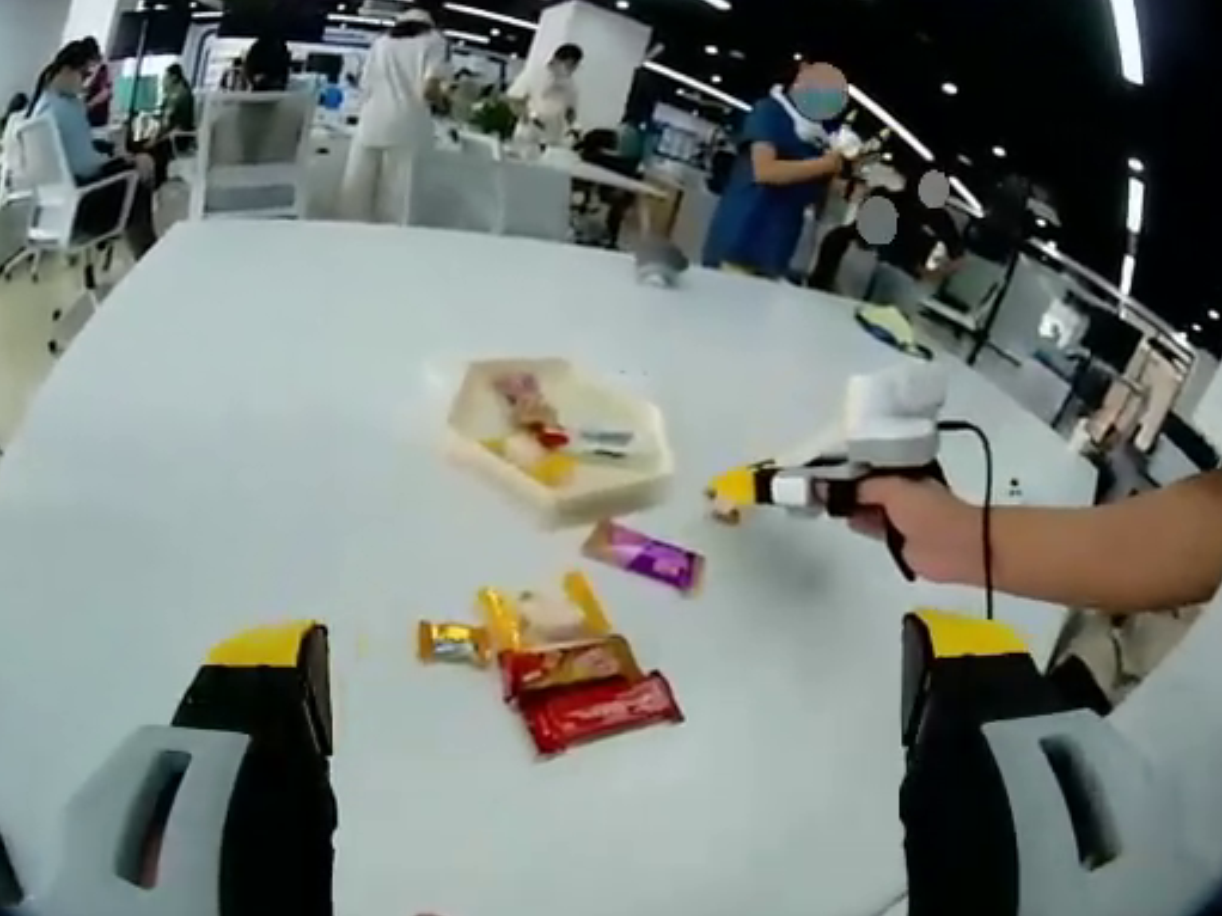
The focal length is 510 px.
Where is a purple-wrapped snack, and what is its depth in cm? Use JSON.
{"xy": [611, 544], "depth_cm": 36.1}
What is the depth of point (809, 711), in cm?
27.4
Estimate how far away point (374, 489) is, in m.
0.35
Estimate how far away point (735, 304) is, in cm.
110.3
